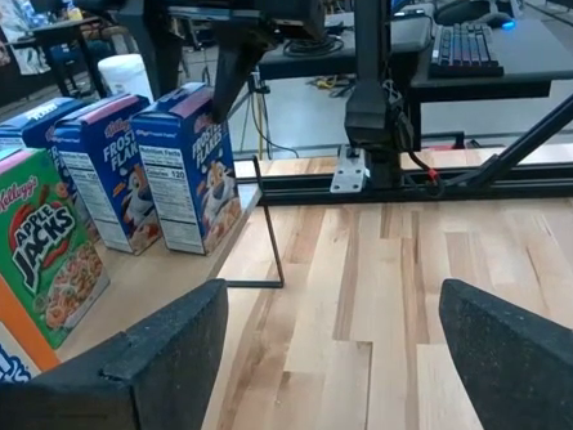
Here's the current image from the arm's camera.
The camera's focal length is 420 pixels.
Tell me the distance between pixel (562, 260) and pixel (365, 183). [mm]

301 mm

Check whether pixel (32, 31) lies at a greater depth than pixel (234, 83). Write 1 for yes and 0 for no.

1

what is distance of pixel (392, 228) to the camera
[mm]

597 mm

Pixel (32, 31) is how far from pixel (220, 318)? [mm]

4583 mm

Would you say pixel (375, 156) is behind pixel (562, 260), depth-wise, from the camera's view? Write 1 for yes and 0 for no.

1

is pixel (220, 318) more distant from the lens than pixel (365, 183)
Write 1 for yes and 0 for no.

0

Checking: how far is pixel (375, 156) from pixel (234, 83)? [mm]

365 mm

